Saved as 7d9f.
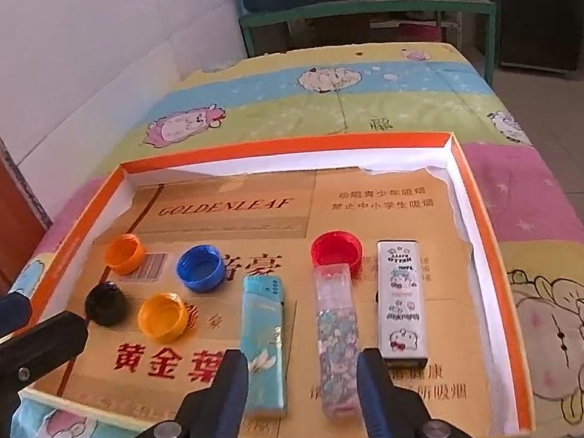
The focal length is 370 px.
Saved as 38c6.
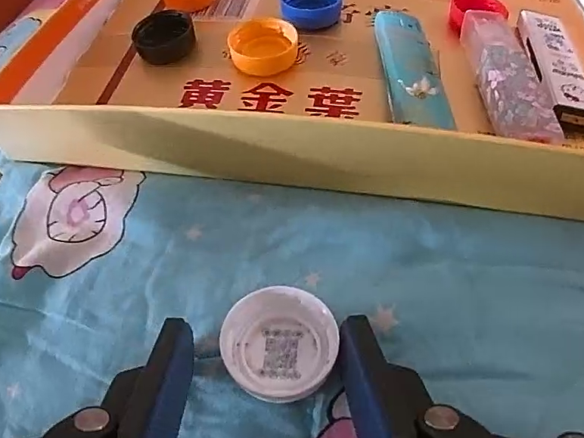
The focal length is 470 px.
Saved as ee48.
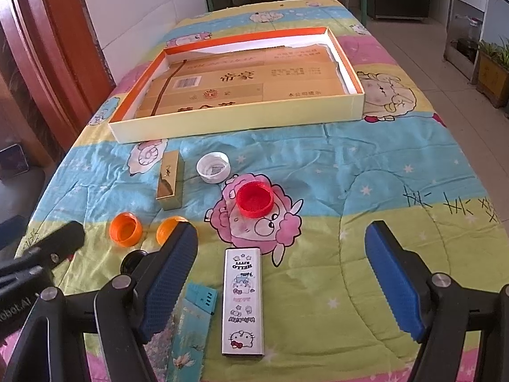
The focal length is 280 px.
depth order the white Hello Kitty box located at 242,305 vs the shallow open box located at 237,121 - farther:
The shallow open box
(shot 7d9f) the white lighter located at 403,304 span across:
2.5 centimetres
